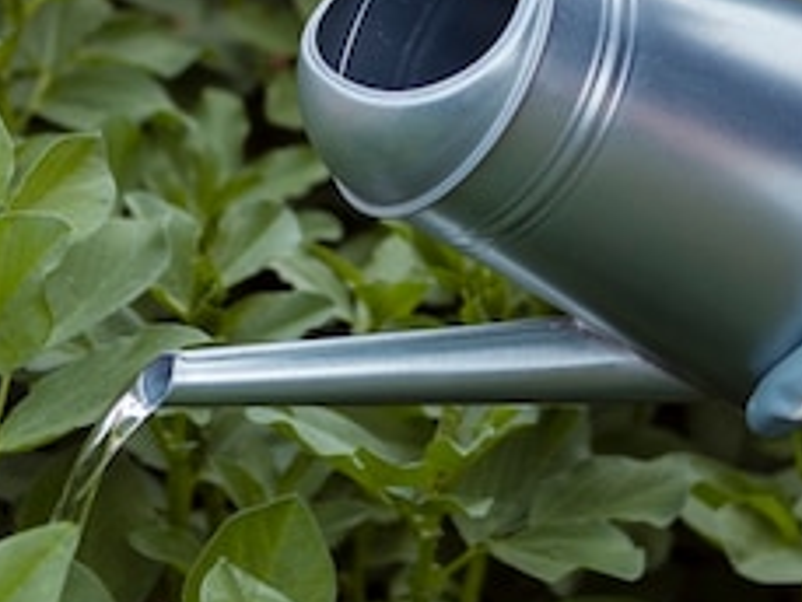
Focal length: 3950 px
the watering can spout located at (418, 369) span (cm) ... 21
distance between the watering can located at (611, 155) and the watering can spout located at (418, 369) (cm) ... 11
